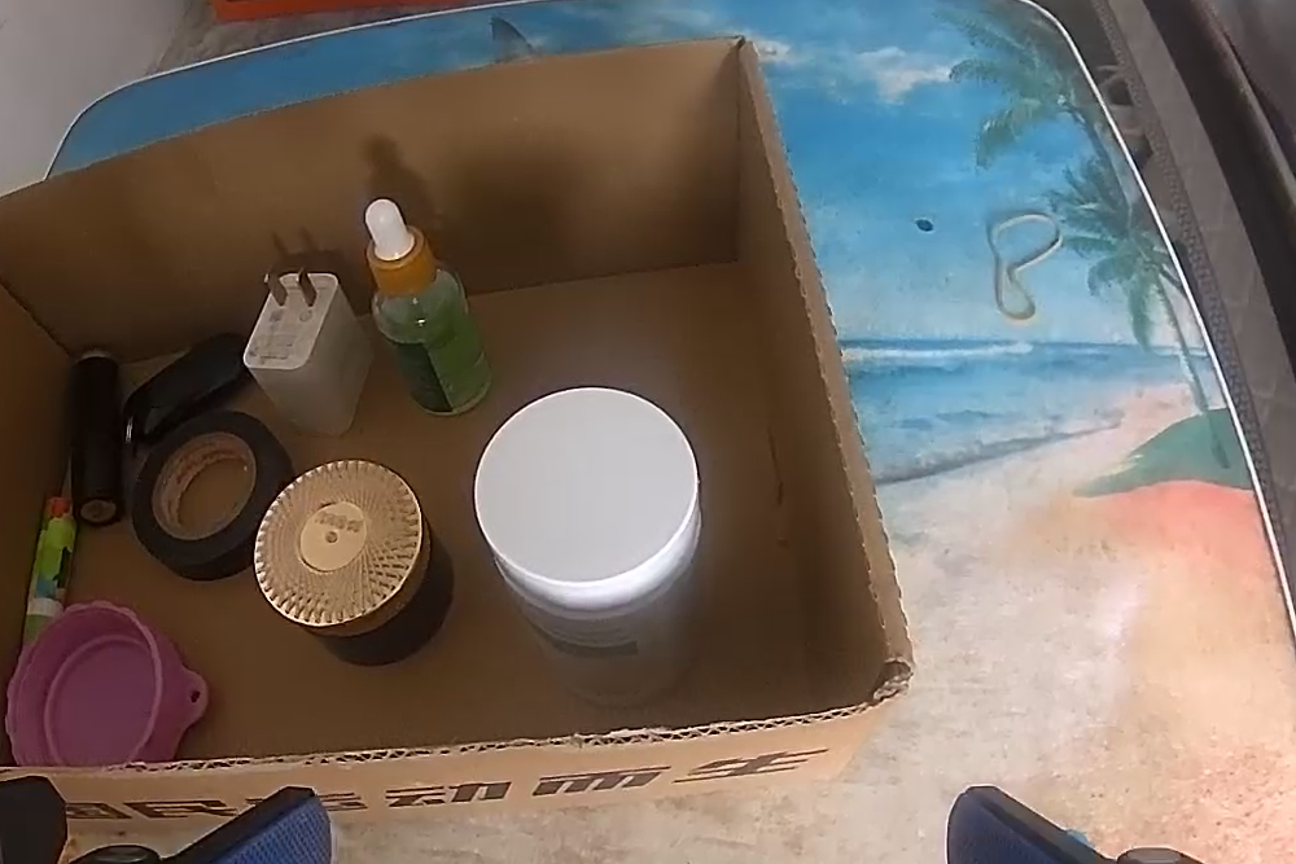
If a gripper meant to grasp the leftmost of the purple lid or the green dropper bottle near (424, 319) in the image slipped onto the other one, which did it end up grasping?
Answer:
the green dropper bottle
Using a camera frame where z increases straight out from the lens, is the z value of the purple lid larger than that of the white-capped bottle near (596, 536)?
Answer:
yes
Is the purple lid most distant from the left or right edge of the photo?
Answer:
right
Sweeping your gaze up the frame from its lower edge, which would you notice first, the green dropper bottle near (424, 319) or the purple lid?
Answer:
the purple lid
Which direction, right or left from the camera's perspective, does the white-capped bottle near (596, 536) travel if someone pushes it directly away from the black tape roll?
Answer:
right
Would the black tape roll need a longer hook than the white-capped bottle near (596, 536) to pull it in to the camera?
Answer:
yes
